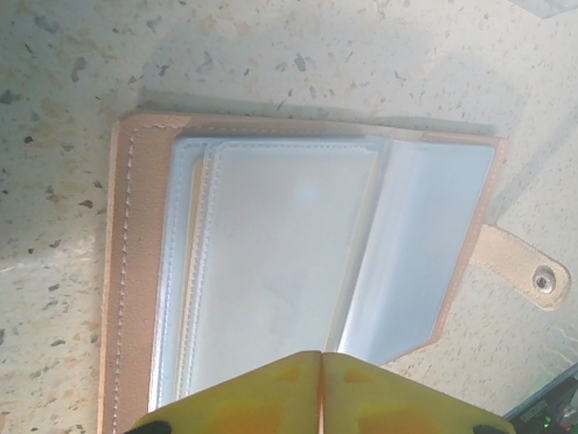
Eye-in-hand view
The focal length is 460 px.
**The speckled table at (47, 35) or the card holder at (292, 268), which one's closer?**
speckled table

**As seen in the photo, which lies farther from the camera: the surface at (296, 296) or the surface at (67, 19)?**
surface at (296, 296)

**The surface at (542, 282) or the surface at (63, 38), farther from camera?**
surface at (542, 282)

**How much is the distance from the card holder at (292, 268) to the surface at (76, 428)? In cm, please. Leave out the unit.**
7.3

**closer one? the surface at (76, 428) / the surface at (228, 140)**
surface at (228, 140)

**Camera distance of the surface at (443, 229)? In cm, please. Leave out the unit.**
17.7

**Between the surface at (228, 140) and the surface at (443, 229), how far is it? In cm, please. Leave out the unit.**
10.5

